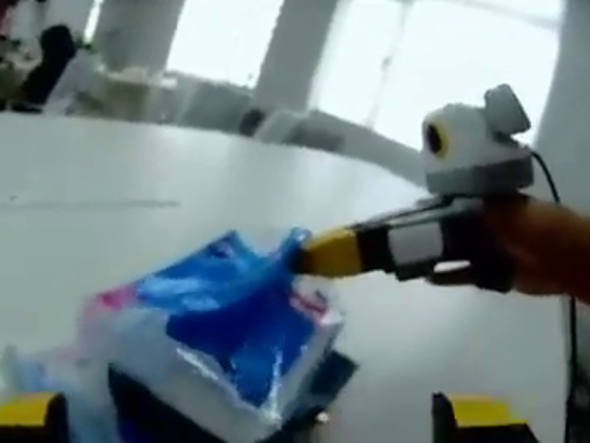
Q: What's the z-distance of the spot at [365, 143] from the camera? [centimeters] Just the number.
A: 265.0
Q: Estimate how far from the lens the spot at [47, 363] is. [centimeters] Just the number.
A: 16.3
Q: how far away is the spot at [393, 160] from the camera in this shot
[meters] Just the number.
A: 2.522
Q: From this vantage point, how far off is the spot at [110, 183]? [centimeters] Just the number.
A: 48.9
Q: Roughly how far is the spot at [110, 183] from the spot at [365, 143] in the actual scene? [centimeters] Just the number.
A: 235.9
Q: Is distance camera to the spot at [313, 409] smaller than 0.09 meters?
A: No.
